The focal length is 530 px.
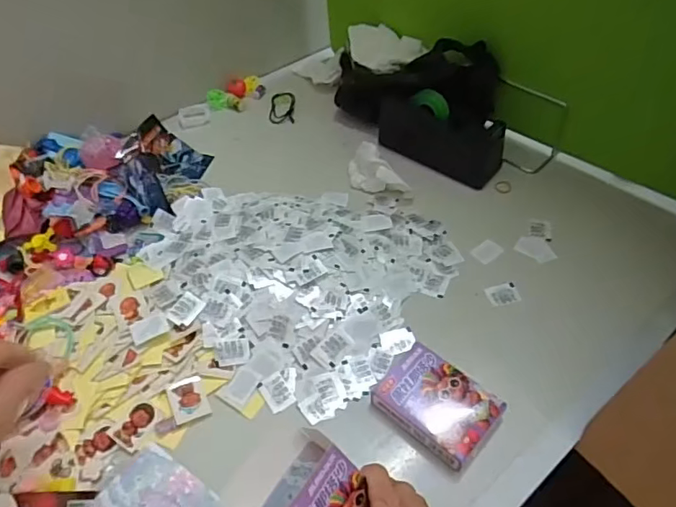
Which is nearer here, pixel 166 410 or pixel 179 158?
pixel 166 410

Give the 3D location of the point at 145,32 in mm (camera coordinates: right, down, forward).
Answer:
(-281, -323, 776)

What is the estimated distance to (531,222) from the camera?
592mm

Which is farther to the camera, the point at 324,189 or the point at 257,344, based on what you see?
the point at 324,189

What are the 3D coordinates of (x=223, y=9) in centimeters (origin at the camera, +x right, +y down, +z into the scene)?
(-16.9, -36.1, 78.6)

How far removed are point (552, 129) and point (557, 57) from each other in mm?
83

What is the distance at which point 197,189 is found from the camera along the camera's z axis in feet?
1.999

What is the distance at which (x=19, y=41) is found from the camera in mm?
700

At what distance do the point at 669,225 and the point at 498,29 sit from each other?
0.310 metres

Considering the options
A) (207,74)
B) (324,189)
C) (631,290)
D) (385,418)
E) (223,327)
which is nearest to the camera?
(385,418)

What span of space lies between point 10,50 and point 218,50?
274mm

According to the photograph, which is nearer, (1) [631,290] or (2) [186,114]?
(1) [631,290]

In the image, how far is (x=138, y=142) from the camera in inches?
24.75

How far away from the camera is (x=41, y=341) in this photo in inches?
18.94

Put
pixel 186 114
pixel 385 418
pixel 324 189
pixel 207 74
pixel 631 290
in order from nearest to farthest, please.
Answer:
pixel 385 418
pixel 631 290
pixel 324 189
pixel 186 114
pixel 207 74

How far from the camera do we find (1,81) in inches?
27.57

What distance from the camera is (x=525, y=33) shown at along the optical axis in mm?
644

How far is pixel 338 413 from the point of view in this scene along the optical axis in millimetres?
455

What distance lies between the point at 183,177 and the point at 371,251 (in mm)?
256

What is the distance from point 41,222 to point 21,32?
0.300 m

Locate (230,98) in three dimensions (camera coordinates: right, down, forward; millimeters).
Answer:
(-149, -217, 740)

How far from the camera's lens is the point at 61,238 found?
580 mm

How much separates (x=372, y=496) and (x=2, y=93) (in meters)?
0.696
